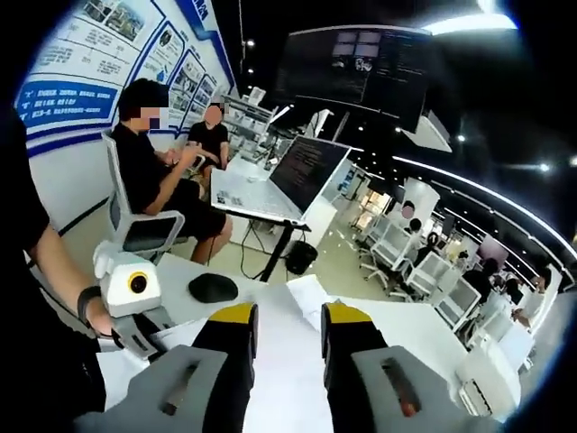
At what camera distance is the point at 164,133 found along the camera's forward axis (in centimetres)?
212.1

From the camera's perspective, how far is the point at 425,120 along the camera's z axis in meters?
1.917

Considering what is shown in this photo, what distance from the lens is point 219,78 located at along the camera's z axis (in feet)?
9.764

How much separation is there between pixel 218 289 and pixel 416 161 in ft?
16.682

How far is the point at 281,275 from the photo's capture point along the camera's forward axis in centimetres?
176.3

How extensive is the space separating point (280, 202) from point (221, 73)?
4013mm

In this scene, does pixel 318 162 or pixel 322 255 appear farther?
pixel 322 255

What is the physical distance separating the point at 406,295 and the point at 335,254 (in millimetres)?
1329

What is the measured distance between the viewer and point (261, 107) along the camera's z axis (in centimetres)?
392.8

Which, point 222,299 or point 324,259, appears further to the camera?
point 324,259

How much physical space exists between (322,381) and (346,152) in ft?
1.725

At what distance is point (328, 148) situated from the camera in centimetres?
53.0

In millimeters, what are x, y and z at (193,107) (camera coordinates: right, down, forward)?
(-1712, -1992, 2665)

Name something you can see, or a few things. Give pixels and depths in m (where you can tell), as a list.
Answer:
- dark mouse (214, 288): 0.327 m
- white paper (312, 302)
- laptop (306, 171): 0.575 m

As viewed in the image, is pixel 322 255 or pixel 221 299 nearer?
pixel 221 299

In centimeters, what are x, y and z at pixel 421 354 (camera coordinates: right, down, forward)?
(41.6, 42.4, 36.9)

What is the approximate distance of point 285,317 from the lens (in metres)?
0.366

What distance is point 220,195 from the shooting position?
0.456 meters
